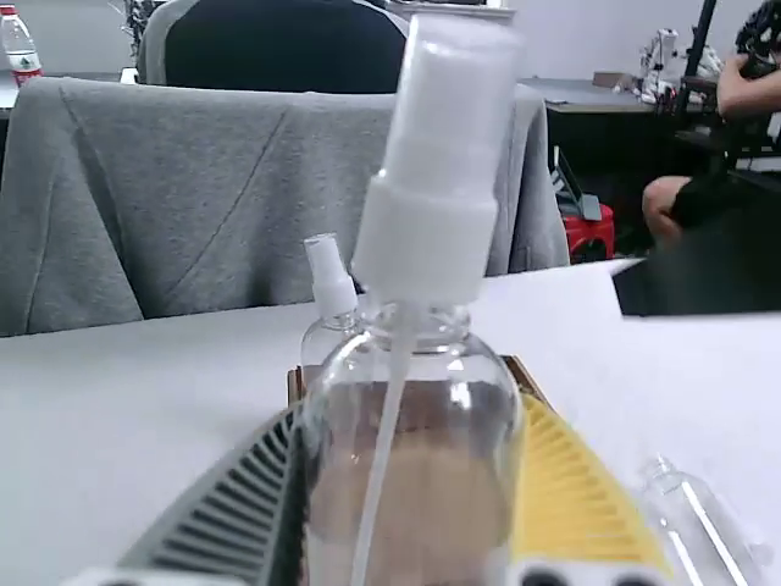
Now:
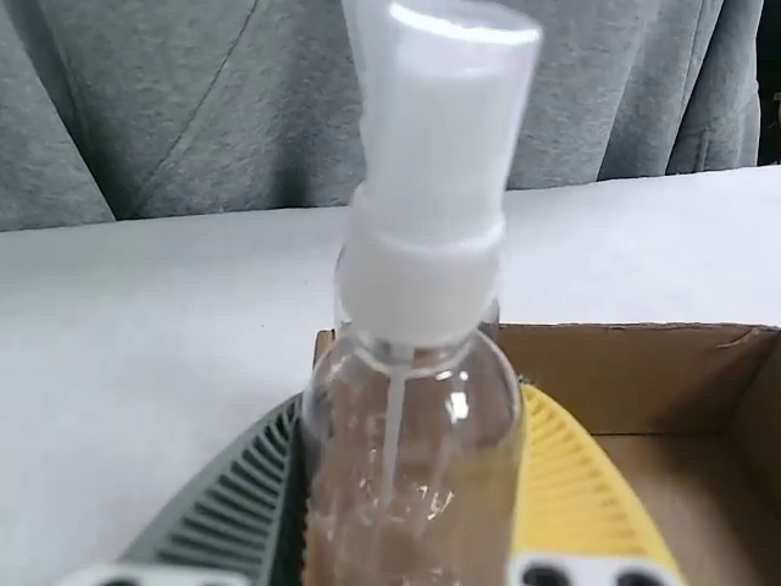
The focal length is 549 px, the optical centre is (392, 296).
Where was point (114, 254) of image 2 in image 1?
[151, 341]
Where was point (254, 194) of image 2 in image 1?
[235, 298]
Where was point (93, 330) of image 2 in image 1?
[148, 385]
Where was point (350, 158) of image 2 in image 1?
[298, 275]
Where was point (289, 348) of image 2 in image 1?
[267, 388]
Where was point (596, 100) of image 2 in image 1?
hidden
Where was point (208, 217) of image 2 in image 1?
[208, 316]
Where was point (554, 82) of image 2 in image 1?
hidden
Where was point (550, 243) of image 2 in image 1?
hidden
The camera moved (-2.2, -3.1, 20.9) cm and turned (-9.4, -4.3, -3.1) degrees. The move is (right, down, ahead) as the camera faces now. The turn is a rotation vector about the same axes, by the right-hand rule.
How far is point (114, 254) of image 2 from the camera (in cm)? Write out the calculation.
In image 1: (151, 341)
Lens distortion: small
Without the rotation = (151, 341) rotated by (9.4, 4.3, 3.1) degrees = (199, 239)
Disparity in x = 199 − 114 = 85 px
Pixels from centre = 199 − 392 = -193 px
Depth = (focal length × move right − pixels from centre × move ahead) / disparity = (549 × (-2.2) − (-193) × 20.9) / 85 = (-1207.8 − (-4033.7)) / 85 = 2825.9 / 85 = 33.2 cm
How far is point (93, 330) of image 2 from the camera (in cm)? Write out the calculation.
In image 1: (148, 385)
Lens distortion: small
Without the rotation = (148, 385) rotated by (9.4, 4.3, 3.1) degrees = (196, 281)
Disparity in x = 196 − 93 = 103 px
Pixels from centre = 196 − 392 = -196 px
Depth = (focal length × move right − pixels from centre × move ahead) / disparity = (549 × (-2.2) − (-196) × 20.9) / 103 = (-1207.8 − (-4096.4)) / 103 = 2888.6 / 103 = 28.0 cm
